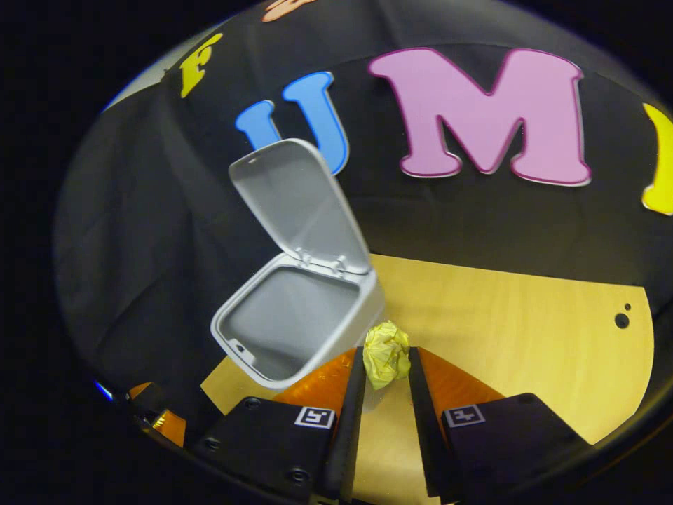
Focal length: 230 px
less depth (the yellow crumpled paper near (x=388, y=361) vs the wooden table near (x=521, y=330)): yellow crumpled paper
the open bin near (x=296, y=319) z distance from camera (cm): 44.0
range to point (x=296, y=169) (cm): 19.8
